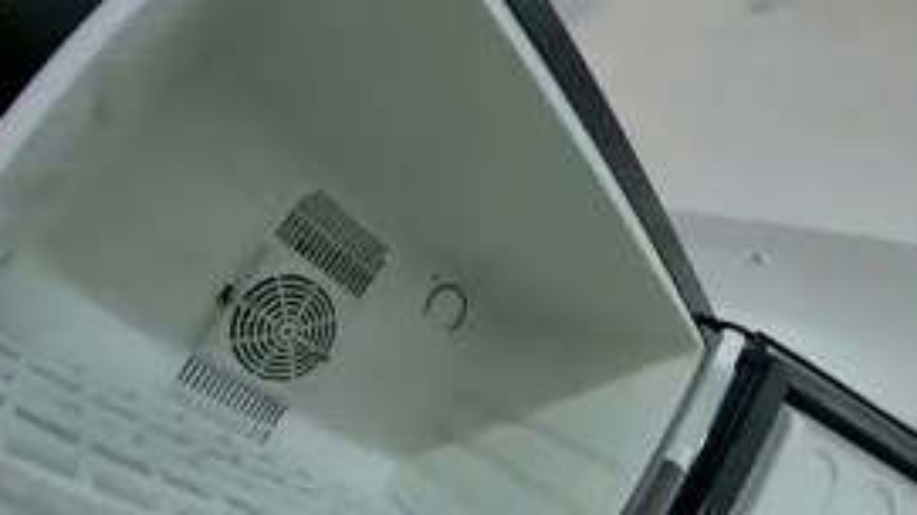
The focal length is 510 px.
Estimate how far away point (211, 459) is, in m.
0.287
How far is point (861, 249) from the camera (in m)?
1.542
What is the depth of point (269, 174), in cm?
33.6
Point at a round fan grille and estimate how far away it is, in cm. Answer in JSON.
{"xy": [279, 330], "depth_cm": 35.8}
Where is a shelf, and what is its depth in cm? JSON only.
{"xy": [130, 448], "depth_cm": 22.0}
